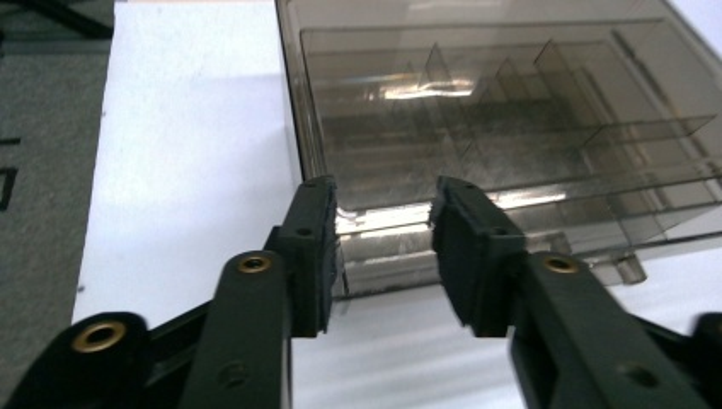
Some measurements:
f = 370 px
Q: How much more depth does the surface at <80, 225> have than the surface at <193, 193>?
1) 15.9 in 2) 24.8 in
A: 2) 24.8 in
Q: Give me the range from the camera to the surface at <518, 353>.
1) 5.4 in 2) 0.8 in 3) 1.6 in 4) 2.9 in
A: 4) 2.9 in
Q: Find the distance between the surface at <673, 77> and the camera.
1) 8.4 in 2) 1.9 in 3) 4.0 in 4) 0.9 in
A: 1) 8.4 in
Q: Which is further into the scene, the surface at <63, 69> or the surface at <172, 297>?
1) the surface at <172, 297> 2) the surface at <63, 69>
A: 2) the surface at <63, 69>
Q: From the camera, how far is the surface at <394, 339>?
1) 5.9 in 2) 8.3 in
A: 2) 8.3 in
